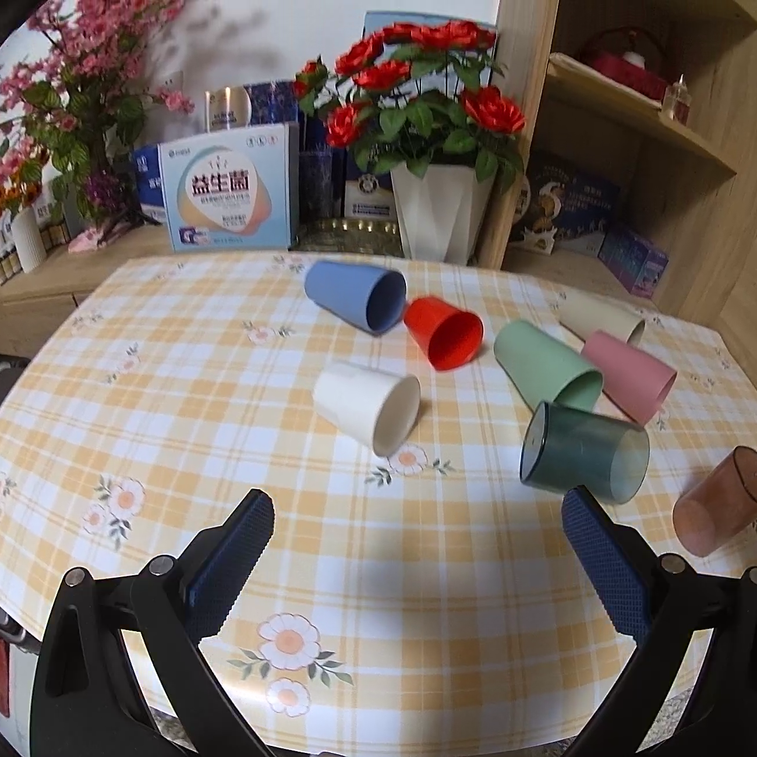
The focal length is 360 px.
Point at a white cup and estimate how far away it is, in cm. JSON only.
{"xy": [374, 406], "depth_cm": 23.9}
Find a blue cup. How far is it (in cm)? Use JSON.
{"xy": [364, 295], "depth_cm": 34.1}
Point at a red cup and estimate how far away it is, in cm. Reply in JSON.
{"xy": [448, 335], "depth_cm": 37.3}
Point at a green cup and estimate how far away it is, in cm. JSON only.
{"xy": [545, 369], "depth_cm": 29.6}
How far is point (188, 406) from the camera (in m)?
0.282
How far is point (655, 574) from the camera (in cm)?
6.1
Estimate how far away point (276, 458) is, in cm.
26.2
